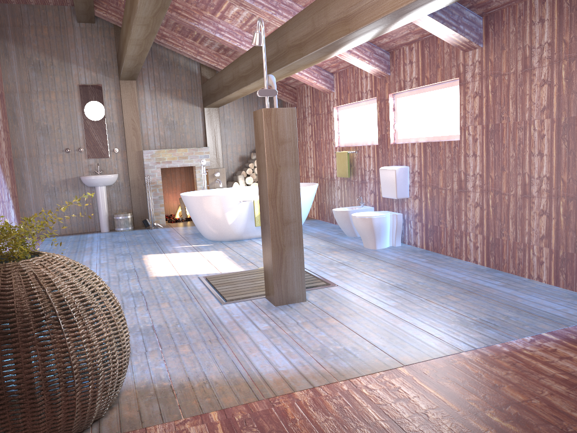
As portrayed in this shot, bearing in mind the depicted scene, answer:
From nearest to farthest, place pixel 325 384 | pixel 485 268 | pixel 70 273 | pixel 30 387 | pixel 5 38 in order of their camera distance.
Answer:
pixel 30 387
pixel 70 273
pixel 325 384
pixel 485 268
pixel 5 38

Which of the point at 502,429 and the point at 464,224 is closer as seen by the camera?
the point at 502,429

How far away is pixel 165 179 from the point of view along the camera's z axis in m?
9.88

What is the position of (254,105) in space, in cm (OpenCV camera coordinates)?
(-61, -204, 916)

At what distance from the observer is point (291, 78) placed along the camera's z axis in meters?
8.14

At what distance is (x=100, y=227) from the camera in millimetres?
8441

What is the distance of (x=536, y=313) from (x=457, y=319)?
1.74 feet

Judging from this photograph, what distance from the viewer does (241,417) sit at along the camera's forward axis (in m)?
2.24

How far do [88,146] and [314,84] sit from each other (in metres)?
3.88

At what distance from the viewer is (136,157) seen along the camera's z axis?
845 centimetres

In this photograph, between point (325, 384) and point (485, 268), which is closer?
point (325, 384)

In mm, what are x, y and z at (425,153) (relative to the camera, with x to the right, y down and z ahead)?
(1450, -673, 5303)

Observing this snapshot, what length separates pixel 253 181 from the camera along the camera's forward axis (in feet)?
29.3

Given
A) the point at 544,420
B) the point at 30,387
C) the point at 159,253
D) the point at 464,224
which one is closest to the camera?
the point at 30,387

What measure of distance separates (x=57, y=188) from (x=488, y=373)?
7490mm

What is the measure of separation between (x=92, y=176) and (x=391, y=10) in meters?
6.10

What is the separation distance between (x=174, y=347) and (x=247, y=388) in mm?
780

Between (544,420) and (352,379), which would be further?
(352,379)

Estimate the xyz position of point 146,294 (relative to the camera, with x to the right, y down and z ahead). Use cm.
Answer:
(-123, 68, 434)

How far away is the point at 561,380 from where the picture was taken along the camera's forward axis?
2.41 meters

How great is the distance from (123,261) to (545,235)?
14.3ft

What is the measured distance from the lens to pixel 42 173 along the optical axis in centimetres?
805

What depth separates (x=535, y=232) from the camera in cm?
402
